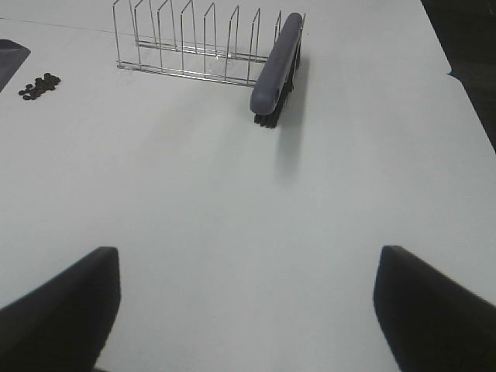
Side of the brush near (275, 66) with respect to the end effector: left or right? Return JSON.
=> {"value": "right"}
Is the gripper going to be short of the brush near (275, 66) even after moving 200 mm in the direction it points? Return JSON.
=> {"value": true}
